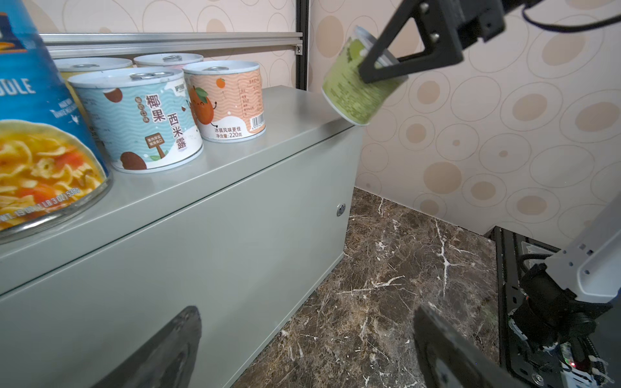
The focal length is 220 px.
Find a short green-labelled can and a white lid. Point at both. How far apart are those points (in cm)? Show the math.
Short green-labelled can: pixel (356, 99), depth: about 21.7 cm
White lid: pixel (74, 66), depth: about 20.3 cm
Difference across the image: about 27.1 cm
Depth difference = 21.7 - 20.3 = 1.4 cm
Straight-line distance = sqrt(difference across the image^2 + depth difference^2) = sqrt(27.1^2 + 1.4^2) = 27.1 cm
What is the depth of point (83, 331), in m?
0.152
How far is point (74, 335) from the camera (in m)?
0.148
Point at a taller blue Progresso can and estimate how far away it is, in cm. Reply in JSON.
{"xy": [55, 174], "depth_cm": 11.9}
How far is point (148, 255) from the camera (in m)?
0.167
